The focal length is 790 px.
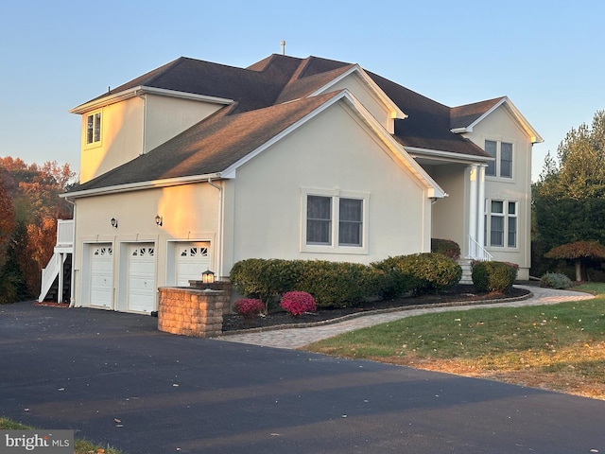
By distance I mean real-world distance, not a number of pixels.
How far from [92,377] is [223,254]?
9947 mm

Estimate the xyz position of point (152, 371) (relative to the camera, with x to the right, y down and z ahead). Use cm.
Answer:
(-215, 207, 1138)

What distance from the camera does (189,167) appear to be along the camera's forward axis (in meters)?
22.0

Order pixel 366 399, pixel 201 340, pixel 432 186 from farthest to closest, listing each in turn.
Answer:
pixel 432 186
pixel 201 340
pixel 366 399

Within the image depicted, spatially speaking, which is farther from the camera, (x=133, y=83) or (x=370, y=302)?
(x=133, y=83)

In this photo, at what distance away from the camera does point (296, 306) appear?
742 inches

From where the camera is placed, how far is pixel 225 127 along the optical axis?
83.1ft

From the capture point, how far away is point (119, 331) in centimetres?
1700

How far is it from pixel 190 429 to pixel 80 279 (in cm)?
1986

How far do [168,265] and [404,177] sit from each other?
761 centimetres

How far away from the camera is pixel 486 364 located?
12.9 metres

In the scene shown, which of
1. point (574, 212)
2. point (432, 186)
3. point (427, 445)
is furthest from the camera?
point (574, 212)

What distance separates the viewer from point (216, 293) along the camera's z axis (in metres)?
16.4

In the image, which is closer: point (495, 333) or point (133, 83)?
point (495, 333)

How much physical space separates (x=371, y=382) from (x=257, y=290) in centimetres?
919

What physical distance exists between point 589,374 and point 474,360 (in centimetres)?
197

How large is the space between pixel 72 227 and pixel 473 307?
14.5 meters

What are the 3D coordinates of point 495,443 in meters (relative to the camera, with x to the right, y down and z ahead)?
(1.87, 2.09, 7.65)

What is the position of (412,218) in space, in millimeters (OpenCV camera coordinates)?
(3404, -248, 24500)

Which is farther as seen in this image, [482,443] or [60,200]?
[60,200]

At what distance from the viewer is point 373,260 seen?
23.5 m

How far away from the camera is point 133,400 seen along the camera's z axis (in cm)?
916

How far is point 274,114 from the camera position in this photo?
23438 millimetres
